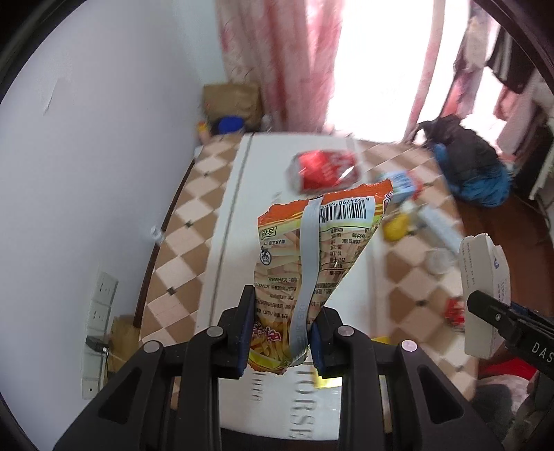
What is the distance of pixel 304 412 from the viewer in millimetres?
199

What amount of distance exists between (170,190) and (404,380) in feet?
3.01

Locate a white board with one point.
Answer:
[263, 208]

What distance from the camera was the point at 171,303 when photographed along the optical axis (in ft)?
0.92

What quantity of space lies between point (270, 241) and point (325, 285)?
3.2cm

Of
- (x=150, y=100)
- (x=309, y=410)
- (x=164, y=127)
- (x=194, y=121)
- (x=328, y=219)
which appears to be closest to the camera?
(x=328, y=219)

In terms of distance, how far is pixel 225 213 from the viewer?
1.135ft

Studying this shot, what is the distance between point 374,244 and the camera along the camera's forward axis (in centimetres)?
30.0

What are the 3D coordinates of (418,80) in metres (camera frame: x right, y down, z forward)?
(0.629, -0.696, 0.601)

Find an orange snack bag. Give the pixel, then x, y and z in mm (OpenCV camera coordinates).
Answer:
[322, 250], at (18, 6, 86)

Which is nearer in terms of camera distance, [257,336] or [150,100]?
[257,336]

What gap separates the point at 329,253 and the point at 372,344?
1.62 inches

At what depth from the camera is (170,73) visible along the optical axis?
23.28 inches

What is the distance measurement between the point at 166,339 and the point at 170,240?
0.16m

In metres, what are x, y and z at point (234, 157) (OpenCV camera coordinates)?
(-0.091, -0.162, 0.413)

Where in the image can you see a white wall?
(87, 156)

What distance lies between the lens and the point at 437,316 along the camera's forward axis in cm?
23.5

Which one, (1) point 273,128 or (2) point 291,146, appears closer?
(2) point 291,146

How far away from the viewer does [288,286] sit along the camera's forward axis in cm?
9.4

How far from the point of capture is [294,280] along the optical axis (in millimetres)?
92
